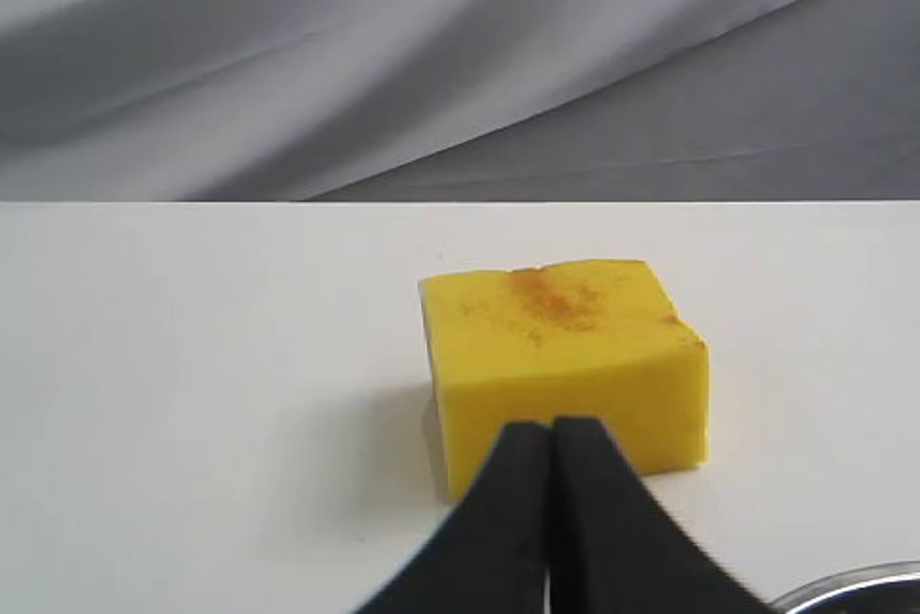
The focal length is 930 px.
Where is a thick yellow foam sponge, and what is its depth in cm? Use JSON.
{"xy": [569, 339], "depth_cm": 37.5}
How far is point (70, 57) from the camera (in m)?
0.950
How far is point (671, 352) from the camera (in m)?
0.368
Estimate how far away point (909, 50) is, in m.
1.025
